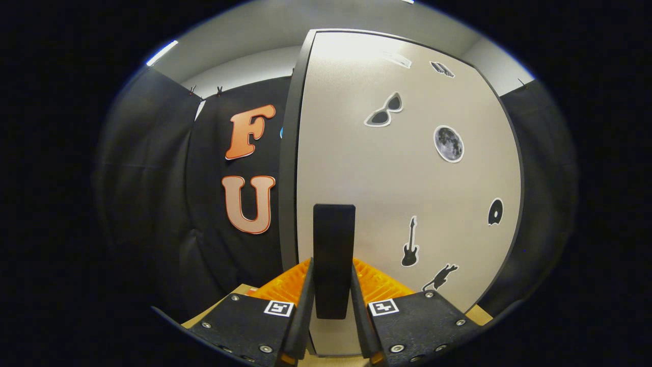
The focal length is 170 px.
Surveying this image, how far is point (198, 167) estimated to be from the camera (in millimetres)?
675

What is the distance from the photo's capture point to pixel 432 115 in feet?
0.483

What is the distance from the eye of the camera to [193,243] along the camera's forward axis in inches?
23.71

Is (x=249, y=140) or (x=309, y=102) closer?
(x=309, y=102)

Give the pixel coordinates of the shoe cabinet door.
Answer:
(408, 178)

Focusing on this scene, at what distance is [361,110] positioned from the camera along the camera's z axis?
0.146 meters

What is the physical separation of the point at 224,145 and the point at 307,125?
2.611 feet

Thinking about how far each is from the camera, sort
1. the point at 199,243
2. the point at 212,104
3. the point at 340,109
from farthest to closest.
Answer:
the point at 212,104 → the point at 199,243 → the point at 340,109

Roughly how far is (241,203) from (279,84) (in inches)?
30.36

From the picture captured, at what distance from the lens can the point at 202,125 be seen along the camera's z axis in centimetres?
71.2

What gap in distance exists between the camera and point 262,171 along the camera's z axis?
0.673m

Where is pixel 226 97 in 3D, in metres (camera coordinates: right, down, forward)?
(-0.677, -0.696, 0.759)

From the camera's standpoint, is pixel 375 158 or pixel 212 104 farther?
pixel 212 104

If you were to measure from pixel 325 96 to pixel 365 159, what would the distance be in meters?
0.086

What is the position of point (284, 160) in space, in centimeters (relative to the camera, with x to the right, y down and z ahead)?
(-4.4, -3.3, 15.3)

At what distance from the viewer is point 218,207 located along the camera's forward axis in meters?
0.682

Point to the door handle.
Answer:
[333, 244]

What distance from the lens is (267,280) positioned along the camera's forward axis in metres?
0.668

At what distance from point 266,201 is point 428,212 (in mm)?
623
